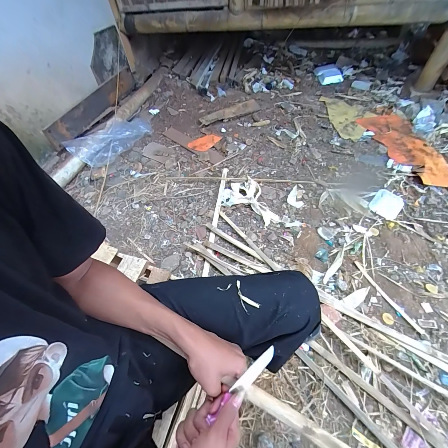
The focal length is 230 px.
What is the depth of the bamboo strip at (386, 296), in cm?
86.0
